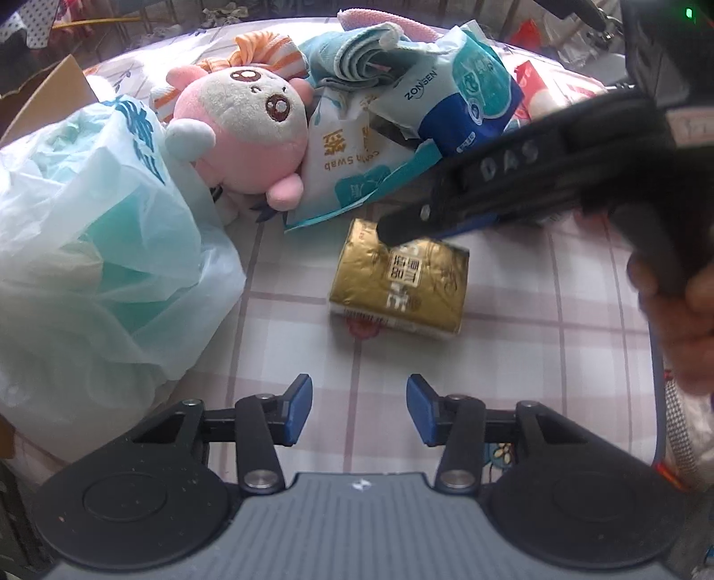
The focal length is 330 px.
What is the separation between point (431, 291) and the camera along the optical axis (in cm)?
18.3

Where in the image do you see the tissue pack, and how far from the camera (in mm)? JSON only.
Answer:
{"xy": [398, 280], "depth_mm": 184}

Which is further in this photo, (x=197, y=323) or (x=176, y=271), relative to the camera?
(x=197, y=323)

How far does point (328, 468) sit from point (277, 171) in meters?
0.18

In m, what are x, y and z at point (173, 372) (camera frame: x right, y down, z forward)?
(-0.096, 0.035, 0.150)

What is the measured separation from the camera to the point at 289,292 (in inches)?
8.19

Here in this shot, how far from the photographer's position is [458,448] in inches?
2.83

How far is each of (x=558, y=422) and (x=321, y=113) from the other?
229 mm

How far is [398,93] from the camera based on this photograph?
187mm

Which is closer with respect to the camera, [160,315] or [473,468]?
[473,468]

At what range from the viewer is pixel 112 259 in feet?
0.34

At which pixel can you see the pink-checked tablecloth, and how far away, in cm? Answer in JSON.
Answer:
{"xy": [527, 353], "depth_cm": 20.6}

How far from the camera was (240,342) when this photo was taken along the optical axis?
19.6cm

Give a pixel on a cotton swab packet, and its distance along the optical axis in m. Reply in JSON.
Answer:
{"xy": [346, 165], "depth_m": 0.200}

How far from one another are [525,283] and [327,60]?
8.36 inches

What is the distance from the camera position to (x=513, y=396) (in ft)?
0.64

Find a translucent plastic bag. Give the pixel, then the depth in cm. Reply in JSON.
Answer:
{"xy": [89, 250], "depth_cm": 9.2}

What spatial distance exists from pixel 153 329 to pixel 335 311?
4.07 inches

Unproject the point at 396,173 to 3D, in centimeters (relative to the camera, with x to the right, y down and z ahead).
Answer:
(2.4, -8.6, 20.6)

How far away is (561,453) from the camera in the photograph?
0.204 ft

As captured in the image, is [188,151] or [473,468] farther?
[188,151]
